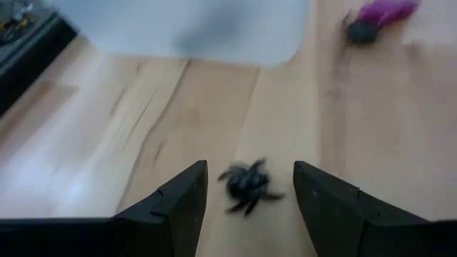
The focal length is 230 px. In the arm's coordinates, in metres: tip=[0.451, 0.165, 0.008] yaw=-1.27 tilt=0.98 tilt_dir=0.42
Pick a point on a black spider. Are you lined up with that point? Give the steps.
Black spider: at (248, 181)
Going straight down, the gripper lands at: (253, 177)
Offset right in the image ≈ -0.003 m
Offset up in the image ≈ -0.002 m
Image right, in the arm's axes = (cos(yaw), sin(yaw)) = (cos(-1.27), sin(-1.27)) = (0.296, -0.955)
Image up, in the arm's axes = (-sin(yaw), cos(yaw)) = (0.955, 0.296)
Move = offset right × image right + offset up × image up = -0.003 × (0.296, -0.955) + (-0.002) × (0.955, 0.296) = (-0.003, 0.002) m
Goal = tip + move = (0.451, 0.165) + (-0.003, 0.002) = (0.448, 0.167) m
Length of the move = √((-0.003)² + 0.002²) = 0.004 m
Lined up (within 0.02 m)? 0.004 < 0.02, so yes
